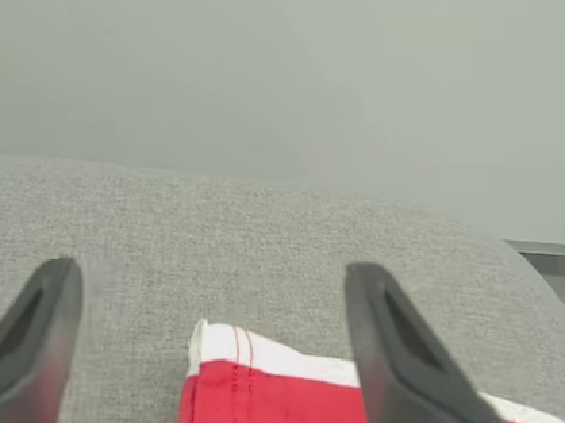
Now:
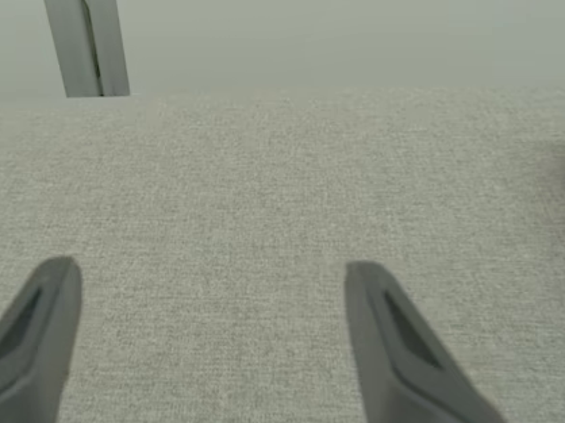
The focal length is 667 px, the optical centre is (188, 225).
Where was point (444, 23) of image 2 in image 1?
[180, 36]
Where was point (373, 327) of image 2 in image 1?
on the gripper
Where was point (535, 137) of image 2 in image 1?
[149, 353]
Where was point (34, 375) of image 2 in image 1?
on the gripper
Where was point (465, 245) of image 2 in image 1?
out of view
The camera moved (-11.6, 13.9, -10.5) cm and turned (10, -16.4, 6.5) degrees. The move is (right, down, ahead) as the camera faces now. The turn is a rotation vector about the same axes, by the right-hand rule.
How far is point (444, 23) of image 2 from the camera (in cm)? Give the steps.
Match in image 1: (180, 36)
Lens distortion: small
With the camera's turn undone = (180, 36) rotated by (-10, 16.4, -6.5) degrees = (357, 144)
Disparity in y = 144 - 23 = 121 px
Pixels from centre = 144 - 225 = -81 px
Depth = (focal length · move down - pixels from centre · move ahead) / disparity = (667 · 13.9 - (-81) · (-10.5)) / 121 = (9271.3 - 850.5) / 121 = 8420.8 / 121 = 69.6 cm
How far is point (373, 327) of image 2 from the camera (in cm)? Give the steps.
Match in image 1: it moves with the camera, so can't triangulate
Depth ≈ 9.1 cm
